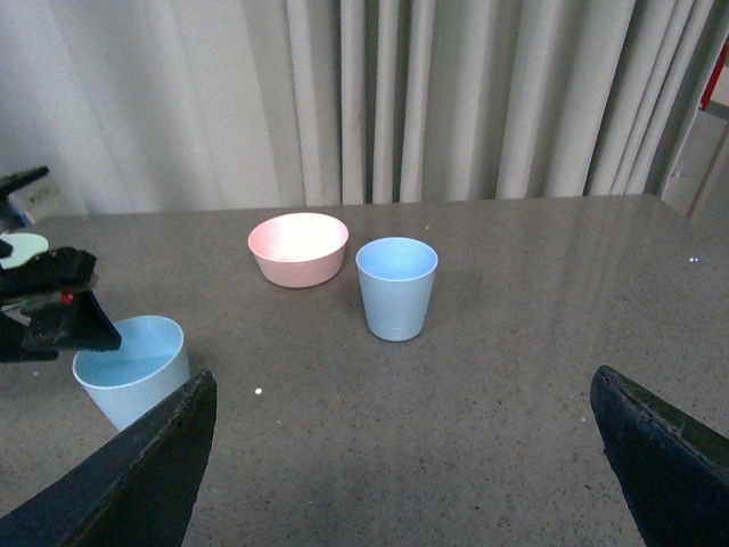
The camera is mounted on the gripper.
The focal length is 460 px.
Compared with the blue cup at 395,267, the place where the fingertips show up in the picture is lower.
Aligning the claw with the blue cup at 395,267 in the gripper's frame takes 2.2 centimeters to the right and 15.3 centimeters down.
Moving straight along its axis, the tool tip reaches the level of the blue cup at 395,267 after 33.4 centimeters.
